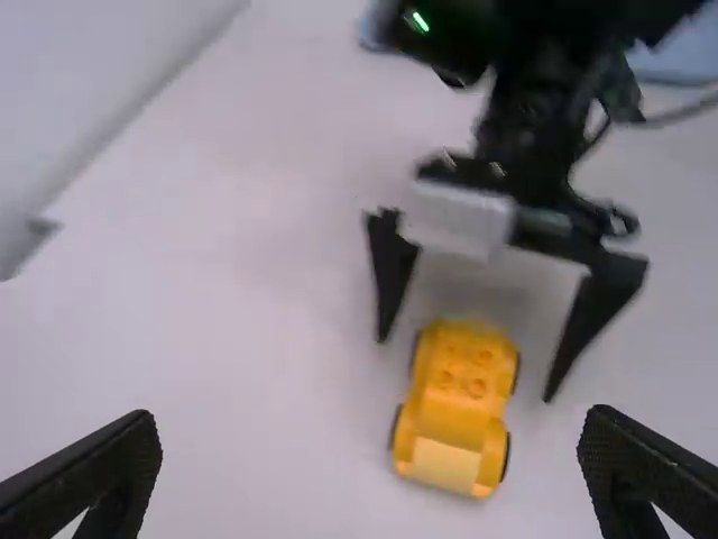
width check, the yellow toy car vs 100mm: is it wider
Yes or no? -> no
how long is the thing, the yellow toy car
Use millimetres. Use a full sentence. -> The true length of the yellow toy car, not its pixel size, is 89mm.
